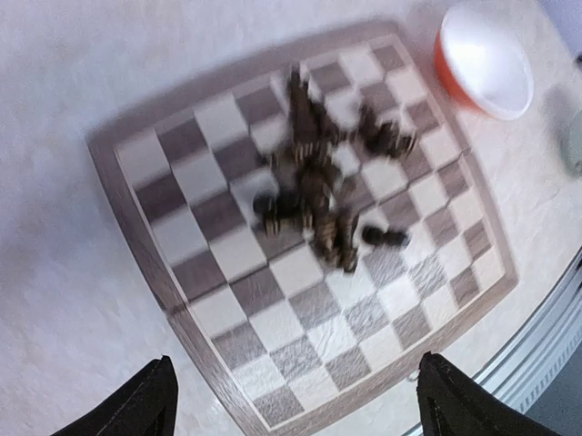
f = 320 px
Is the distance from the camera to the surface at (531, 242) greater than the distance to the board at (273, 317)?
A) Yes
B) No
A
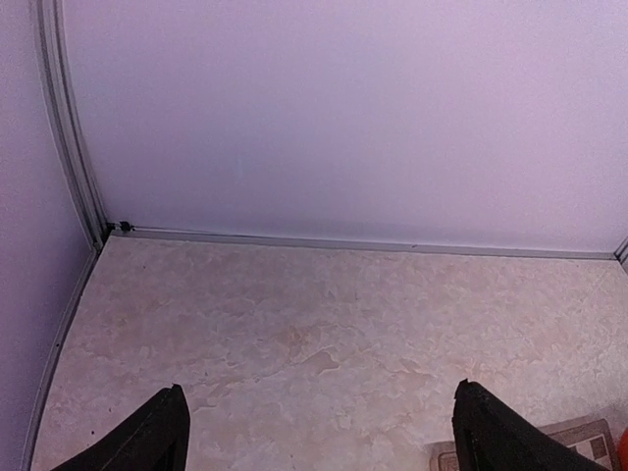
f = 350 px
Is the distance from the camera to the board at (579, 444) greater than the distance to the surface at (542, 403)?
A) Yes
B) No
B
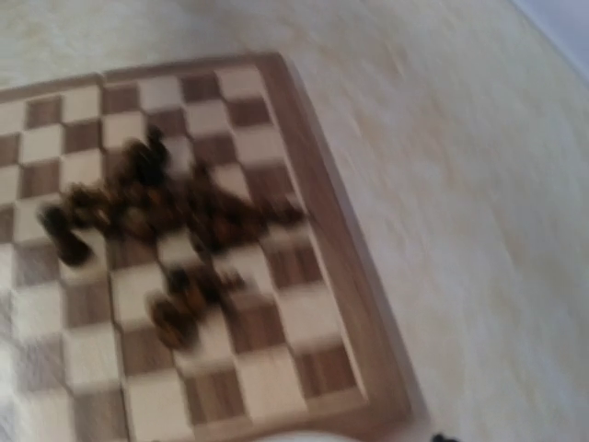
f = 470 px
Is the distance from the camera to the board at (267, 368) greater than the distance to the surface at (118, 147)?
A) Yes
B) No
B
